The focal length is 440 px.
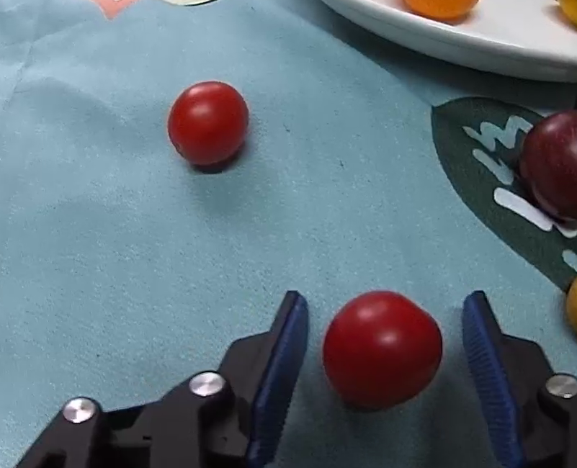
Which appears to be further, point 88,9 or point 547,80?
point 88,9

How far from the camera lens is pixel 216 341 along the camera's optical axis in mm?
130

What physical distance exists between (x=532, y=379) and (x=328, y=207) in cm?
9.1

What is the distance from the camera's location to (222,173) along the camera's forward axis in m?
0.163

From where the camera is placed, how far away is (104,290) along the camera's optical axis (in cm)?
14.1

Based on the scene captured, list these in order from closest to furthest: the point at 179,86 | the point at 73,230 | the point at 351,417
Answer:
the point at 351,417, the point at 73,230, the point at 179,86

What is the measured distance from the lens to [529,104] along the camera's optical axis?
16.9 centimetres

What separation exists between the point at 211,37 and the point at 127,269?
0.127 metres

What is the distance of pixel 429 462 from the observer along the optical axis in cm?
10.5

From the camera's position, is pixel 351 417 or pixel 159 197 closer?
pixel 351 417

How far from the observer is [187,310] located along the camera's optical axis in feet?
0.445

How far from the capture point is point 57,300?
140 mm

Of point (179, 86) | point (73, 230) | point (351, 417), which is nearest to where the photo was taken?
point (351, 417)

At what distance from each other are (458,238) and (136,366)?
113mm

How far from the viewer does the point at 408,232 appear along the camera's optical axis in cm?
14.5

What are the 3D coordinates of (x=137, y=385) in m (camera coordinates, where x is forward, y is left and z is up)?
(0.124, 0.047, -0.046)

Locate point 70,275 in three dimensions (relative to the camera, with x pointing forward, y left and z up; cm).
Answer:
(14.4, 7.8, -1.6)

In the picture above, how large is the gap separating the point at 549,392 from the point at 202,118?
133 mm

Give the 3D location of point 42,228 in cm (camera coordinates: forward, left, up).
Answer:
(15.4, 9.7, 0.0)

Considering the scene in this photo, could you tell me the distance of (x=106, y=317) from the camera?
0.446ft

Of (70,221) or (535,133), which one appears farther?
(70,221)

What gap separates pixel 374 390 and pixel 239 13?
199 millimetres
